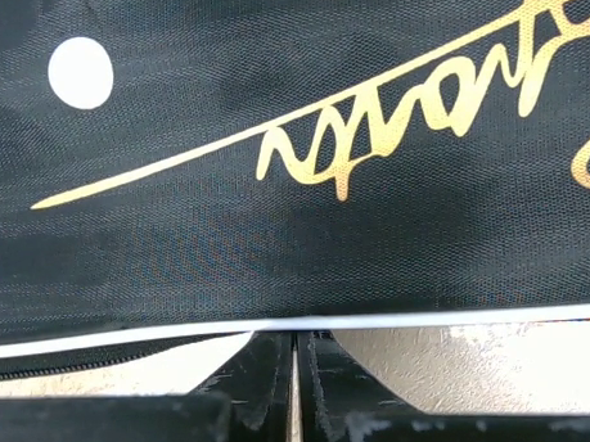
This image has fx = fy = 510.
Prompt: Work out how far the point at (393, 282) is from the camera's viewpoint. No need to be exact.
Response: In camera coordinates, the point at (393, 282) has a depth of 5in.

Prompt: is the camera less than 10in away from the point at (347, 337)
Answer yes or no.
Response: Yes

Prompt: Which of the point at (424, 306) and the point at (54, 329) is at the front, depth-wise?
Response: Of the point at (424, 306) and the point at (54, 329), the lower depth value goes to the point at (424, 306).

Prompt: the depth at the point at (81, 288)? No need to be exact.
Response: From the look of it, the point at (81, 288) is 5in from the camera.

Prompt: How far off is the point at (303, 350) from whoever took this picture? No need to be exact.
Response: The point at (303, 350) has a depth from the camera of 4in.

